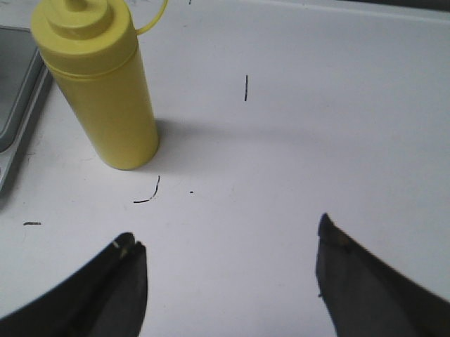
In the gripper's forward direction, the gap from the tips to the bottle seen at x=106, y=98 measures 0.147 m.
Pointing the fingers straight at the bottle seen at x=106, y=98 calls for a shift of 0.087 m left and 0.025 m up.
